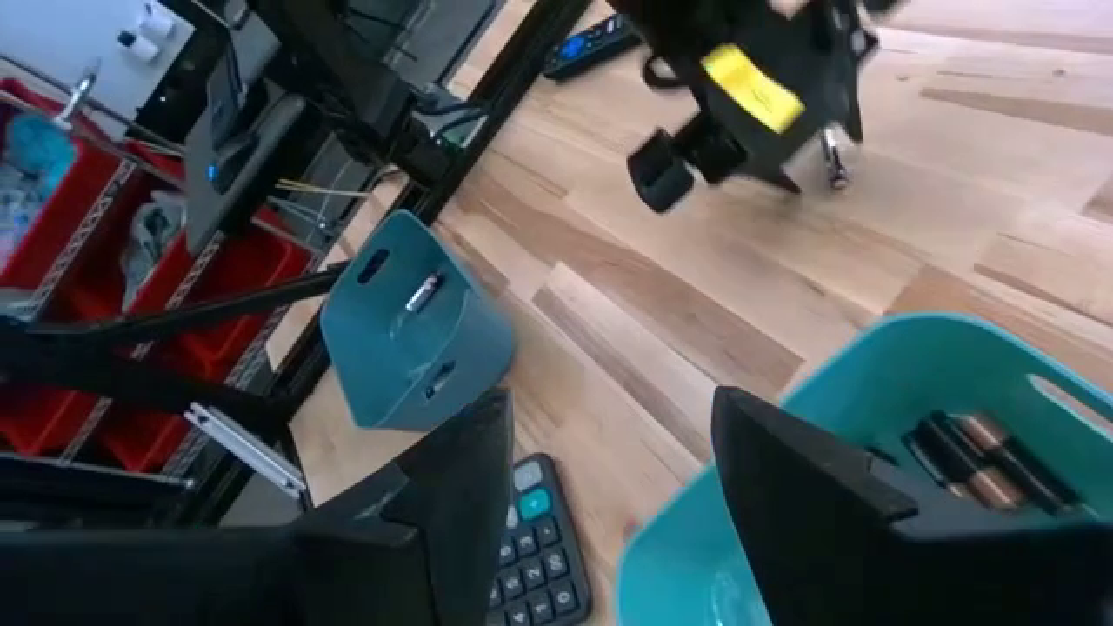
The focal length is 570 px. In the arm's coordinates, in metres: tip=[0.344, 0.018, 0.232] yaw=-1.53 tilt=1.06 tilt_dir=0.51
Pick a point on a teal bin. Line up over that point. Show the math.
Teal bin: pixel (414, 392)
Going straight down, the gripper lands at: (900, 551)
Error right in the image ~ -0.304 m
Error up in the image ~ 0.138 m
Image right, in the arm's axes = (cos(yaw), sin(yaw)) = (cos(-1.53), sin(-1.53)) = (0.041, -0.999)
Image up, in the arm's axes = (-sin(yaw), cos(yaw)) = (0.999, 0.041)
Move = error right * image right + error up * image up = -0.304 * (0.041, -0.999) + 0.138 * (0.999, 0.041) = (0.125, 0.309) m
Goal = tip + move = (0.344, 0.018) + (0.125, 0.309) = (0.469, 0.327) m
Distance to move = sqrt(0.125**2 + 0.309**2) = 0.333 m
Lined up already (within 0.02 m)? 0.333 >= 0.02, so no
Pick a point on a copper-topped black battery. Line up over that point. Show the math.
Copper-topped black battery: pixel (1011, 454)
Going straight down, the gripper lands at: (900, 551)
Error right in the image ~ 0.057 m
Error up in the image ~ 0.034 m
Image right, in the arm's axes = (cos(yaw), sin(yaw)) = (cos(-1.53), sin(-1.53)) = (0.041, -0.999)
Image up, in the arm's axes = (-sin(yaw), cos(yaw)) = (0.999, 0.041)
Move = error right * image right + error up * image up = 0.057 * (0.041, -0.999) + 0.034 * (0.999, 0.041) = (0.036, -0.056) m
Goal = tip + move = (0.344, 0.018) + (0.036, -0.056) = (0.380, -0.038) m
Distance to move = sqrt(0.036**2 + (-0.056)**2) = 0.067 m
Lined up already (within 0.02 m)? 0.067 >= 0.02, so no
